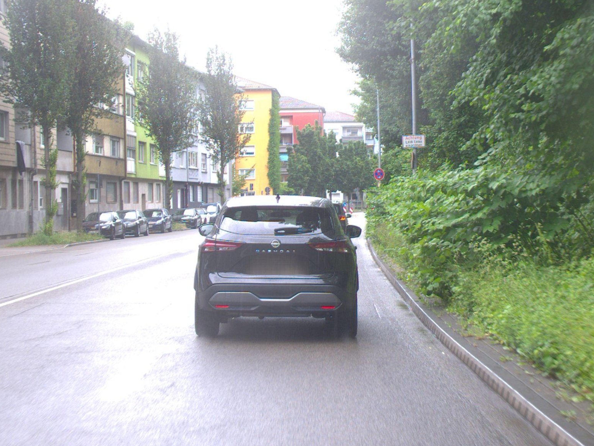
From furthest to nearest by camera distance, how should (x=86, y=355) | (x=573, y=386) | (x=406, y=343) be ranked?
(x=406, y=343), (x=86, y=355), (x=573, y=386)

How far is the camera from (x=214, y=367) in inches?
469

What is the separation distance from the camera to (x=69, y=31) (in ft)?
173

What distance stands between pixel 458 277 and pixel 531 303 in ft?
16.0

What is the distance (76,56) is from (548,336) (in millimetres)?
46345

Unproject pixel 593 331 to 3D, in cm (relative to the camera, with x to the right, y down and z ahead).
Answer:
(220, 80, 973)

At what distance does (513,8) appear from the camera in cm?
1503

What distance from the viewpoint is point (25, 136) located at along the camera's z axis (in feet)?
203

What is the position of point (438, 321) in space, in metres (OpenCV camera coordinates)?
(1.76, 1.22, 16.29)

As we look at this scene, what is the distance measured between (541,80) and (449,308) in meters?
3.70

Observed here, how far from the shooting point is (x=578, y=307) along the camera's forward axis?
10678mm

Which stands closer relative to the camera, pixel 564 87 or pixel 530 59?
pixel 564 87

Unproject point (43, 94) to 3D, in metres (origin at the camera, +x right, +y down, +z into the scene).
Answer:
(-10.24, -5.16, 52.80)

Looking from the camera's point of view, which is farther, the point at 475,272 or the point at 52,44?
the point at 52,44

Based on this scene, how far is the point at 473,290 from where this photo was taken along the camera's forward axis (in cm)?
1549

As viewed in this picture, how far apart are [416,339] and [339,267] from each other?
1426 millimetres

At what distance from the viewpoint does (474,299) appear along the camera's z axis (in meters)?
15.4

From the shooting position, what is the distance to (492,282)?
15.7m

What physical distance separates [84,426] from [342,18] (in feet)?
129

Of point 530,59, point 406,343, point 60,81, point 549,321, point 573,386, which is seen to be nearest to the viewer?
point 573,386

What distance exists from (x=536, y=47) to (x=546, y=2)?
2.01 feet

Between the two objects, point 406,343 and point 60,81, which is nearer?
point 406,343

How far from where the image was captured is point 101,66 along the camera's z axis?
196 ft
